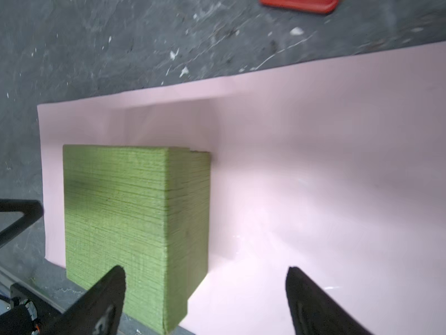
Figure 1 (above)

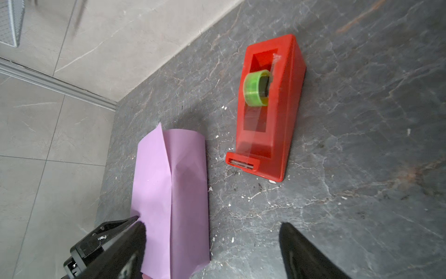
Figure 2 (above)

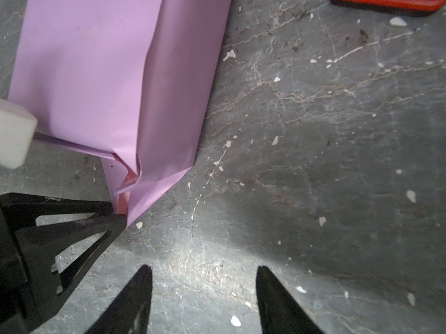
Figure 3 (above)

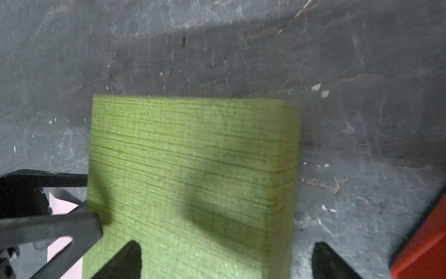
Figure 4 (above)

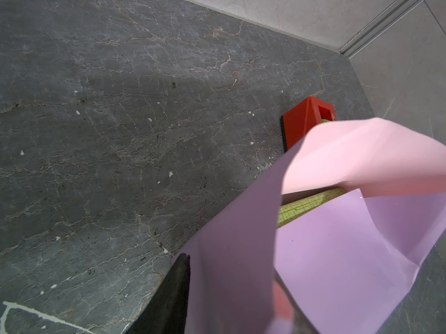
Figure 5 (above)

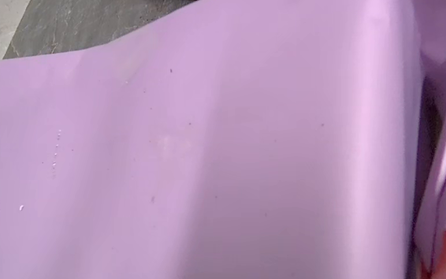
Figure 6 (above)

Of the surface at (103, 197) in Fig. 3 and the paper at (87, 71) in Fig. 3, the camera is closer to the paper at (87, 71) in Fig. 3.
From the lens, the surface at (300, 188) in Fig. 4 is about 15.7 centimetres away.
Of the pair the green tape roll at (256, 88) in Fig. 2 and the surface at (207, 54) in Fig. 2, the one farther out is the surface at (207, 54) in Fig. 2.
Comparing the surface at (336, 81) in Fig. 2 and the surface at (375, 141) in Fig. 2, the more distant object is the surface at (336, 81) in Fig. 2.
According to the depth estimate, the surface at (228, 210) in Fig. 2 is 24.5 centimetres from the camera.
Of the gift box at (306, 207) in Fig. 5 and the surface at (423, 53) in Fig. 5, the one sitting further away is the surface at (423, 53) in Fig. 5.
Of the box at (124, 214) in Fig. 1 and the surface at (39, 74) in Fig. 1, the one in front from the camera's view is the box at (124, 214) in Fig. 1.
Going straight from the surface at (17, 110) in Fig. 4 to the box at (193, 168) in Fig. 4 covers 44.2 centimetres.
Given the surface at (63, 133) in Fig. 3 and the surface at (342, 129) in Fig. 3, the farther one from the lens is the surface at (342, 129) in Fig. 3.
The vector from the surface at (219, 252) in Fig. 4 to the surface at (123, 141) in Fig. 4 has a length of 8.3 centimetres.
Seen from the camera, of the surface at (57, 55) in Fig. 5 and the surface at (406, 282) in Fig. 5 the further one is the surface at (57, 55) in Fig. 5.
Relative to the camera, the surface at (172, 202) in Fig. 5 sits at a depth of 21.5 centimetres.
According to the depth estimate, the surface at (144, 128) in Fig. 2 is 49.9 centimetres from the camera.
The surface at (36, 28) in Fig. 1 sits 30.8 centimetres from the camera.
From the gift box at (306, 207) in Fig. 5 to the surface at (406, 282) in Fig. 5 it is 8.2 centimetres.
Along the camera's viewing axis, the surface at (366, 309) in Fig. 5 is 11.2 centimetres out.
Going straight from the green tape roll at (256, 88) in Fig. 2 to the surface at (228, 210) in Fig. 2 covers 17.6 centimetres.
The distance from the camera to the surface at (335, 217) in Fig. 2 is 16.4 centimetres.
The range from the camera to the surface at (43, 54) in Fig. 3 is 11.2 centimetres.
